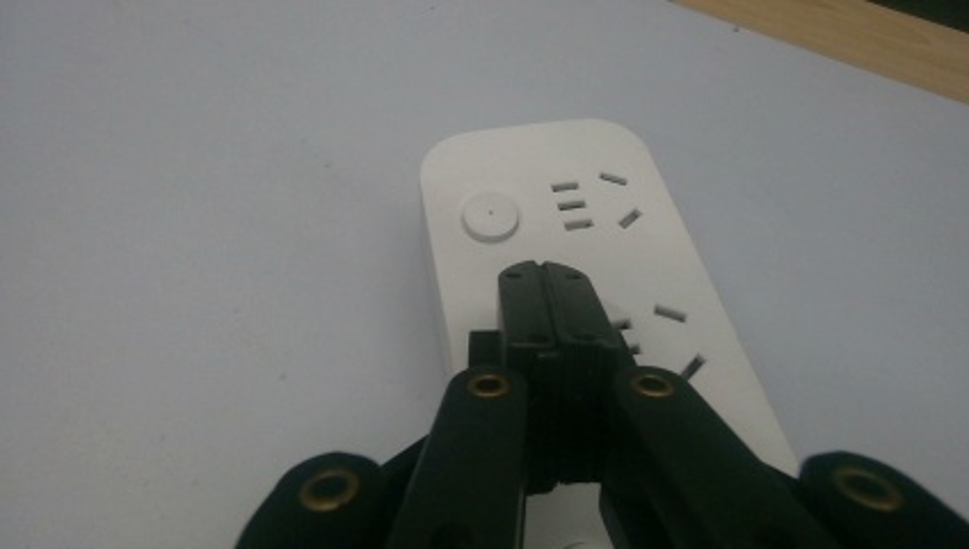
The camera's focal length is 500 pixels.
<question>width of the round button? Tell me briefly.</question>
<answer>roughly 1.4 cm</answer>
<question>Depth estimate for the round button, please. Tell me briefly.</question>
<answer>Looks like 12.7 cm.</answer>
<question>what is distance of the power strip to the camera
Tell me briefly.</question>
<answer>13.3 cm or so.</answer>
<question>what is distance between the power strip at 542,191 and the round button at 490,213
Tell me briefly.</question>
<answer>Looks like 1.7 cm.</answer>
